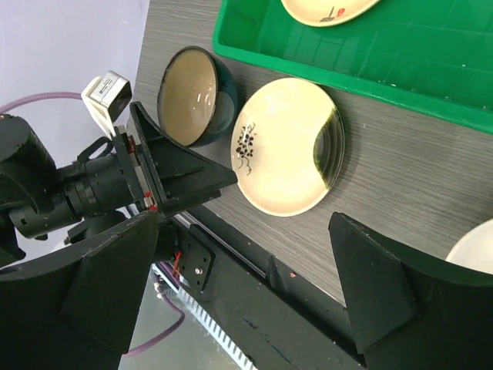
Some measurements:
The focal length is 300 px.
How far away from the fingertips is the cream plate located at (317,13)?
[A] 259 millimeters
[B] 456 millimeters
[A]
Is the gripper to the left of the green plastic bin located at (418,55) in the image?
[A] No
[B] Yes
[B]
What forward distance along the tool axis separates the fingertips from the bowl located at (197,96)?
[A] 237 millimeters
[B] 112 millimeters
[A]
